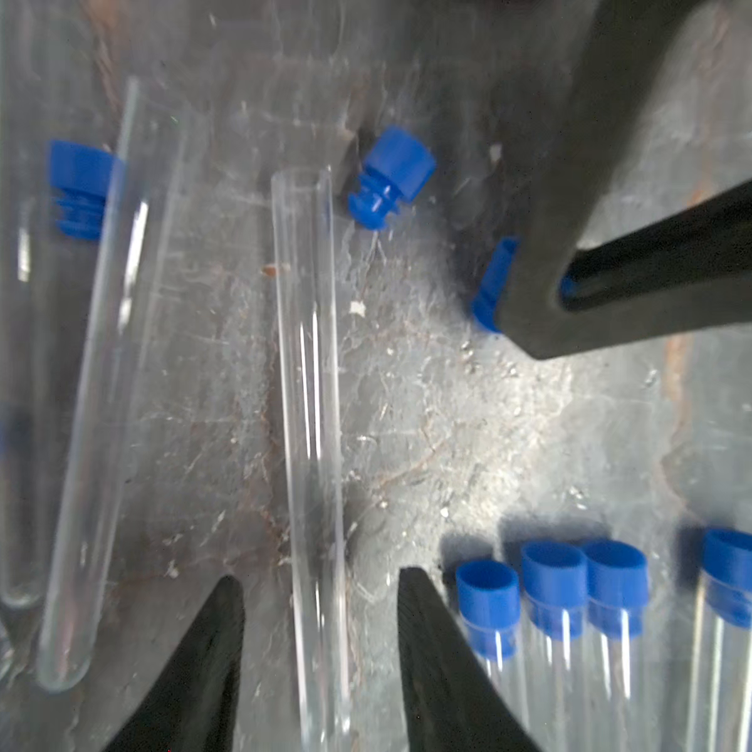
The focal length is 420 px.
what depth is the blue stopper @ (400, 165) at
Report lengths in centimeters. 10.3 centimeters.
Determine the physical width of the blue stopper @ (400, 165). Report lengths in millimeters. 15 millimeters.
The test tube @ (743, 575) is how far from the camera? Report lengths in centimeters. 10.6 centimeters.
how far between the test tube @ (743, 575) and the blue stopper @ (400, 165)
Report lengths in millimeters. 130 millimeters.
